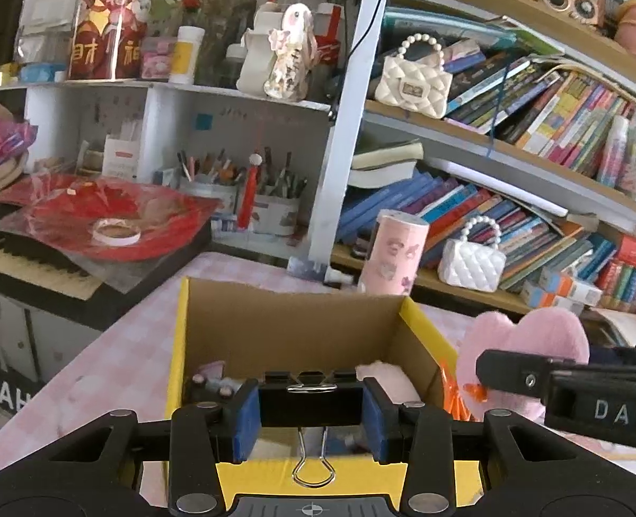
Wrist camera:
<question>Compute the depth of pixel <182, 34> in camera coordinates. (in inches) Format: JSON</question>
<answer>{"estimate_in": 26.9}</answer>
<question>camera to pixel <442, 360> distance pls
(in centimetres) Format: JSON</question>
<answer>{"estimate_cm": 34.2}</answer>
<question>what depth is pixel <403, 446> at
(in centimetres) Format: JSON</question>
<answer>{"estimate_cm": 9.0}</answer>
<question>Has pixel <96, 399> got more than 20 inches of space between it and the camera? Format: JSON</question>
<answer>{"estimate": false}</answer>
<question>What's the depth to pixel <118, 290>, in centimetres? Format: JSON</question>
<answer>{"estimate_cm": 47.1}</answer>
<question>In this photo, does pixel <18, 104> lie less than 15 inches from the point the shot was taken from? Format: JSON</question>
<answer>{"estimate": false}</answer>
